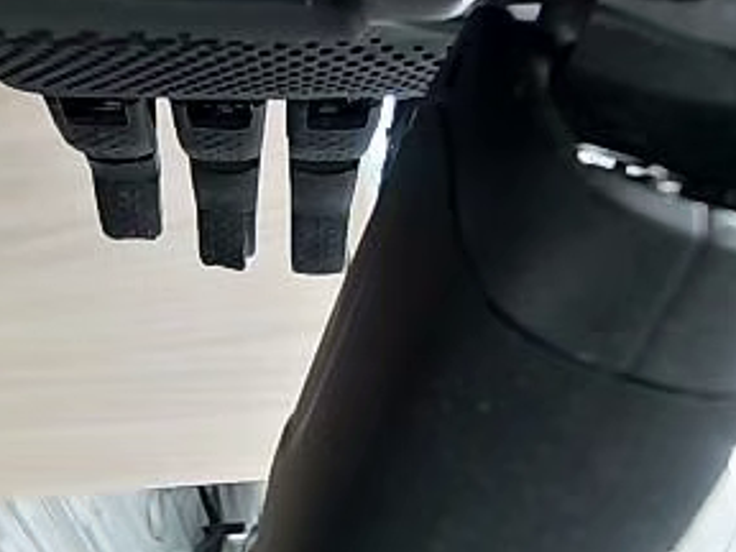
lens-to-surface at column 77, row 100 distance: 0.13 metres
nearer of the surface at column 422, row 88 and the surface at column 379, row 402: the surface at column 379, row 402
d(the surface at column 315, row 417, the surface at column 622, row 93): 0.04 metres
